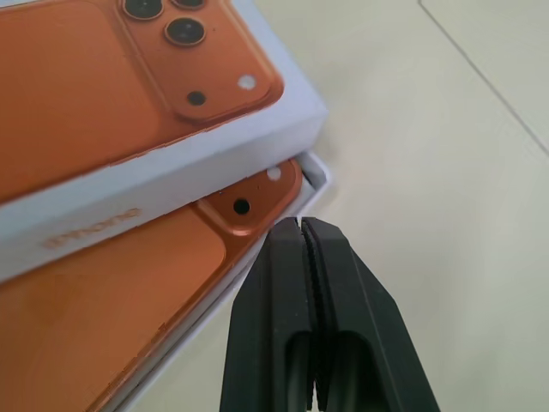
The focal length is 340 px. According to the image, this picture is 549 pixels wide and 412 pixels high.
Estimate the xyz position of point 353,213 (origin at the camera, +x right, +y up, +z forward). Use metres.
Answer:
(0.043, -0.004, 0.173)

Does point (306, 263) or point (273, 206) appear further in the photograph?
point (273, 206)

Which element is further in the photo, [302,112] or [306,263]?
[302,112]

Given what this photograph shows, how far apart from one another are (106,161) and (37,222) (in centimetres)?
2.7

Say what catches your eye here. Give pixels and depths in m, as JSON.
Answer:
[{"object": "white box", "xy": [314, 184], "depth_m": 0.168}]

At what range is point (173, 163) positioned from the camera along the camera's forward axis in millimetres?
115

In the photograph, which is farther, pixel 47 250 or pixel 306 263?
pixel 47 250

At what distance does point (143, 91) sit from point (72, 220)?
52mm

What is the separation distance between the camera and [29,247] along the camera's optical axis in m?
0.108

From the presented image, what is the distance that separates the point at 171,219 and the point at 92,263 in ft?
0.107

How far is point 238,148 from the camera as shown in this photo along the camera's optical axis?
0.125 meters

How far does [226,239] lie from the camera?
13.9 cm

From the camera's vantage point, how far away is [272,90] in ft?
0.448

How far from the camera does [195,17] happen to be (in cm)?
14.1

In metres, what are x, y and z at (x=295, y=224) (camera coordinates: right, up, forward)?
(0.006, -0.005, 0.086)

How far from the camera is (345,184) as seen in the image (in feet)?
0.576

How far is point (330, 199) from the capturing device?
171mm

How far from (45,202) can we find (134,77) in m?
0.055
